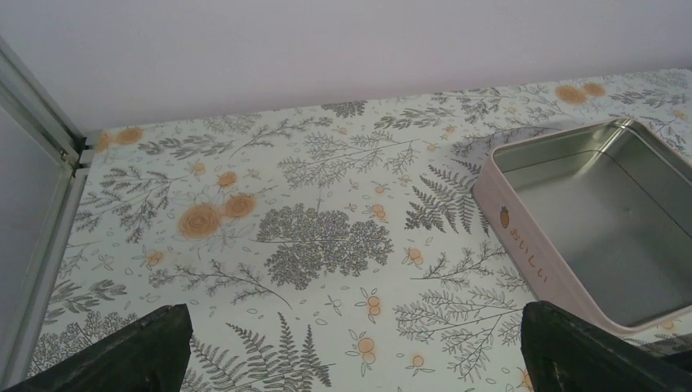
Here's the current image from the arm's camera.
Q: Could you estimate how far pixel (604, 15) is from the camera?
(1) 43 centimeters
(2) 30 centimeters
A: 1
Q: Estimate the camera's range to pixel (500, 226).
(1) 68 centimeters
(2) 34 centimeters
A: 2
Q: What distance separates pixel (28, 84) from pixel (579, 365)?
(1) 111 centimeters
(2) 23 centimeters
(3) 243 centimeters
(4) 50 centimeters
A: 4
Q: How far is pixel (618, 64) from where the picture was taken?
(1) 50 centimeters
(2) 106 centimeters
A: 1
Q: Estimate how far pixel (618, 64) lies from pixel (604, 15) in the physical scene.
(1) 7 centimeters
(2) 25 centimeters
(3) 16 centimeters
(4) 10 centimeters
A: 4
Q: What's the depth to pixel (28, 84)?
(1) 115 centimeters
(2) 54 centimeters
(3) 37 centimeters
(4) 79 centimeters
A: 3
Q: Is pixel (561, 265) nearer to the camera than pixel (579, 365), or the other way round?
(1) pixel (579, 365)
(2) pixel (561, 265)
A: 1
